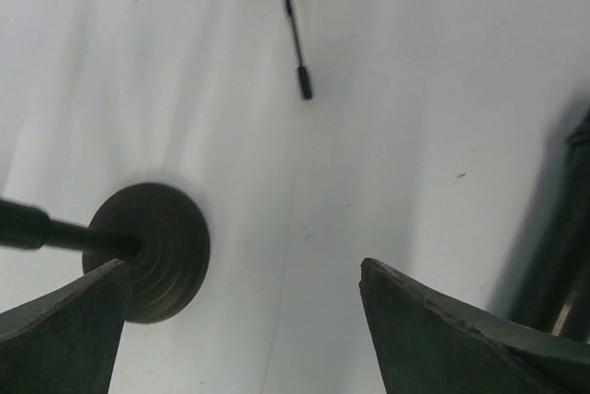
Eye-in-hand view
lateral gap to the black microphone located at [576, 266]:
Right: 0.160 meters.
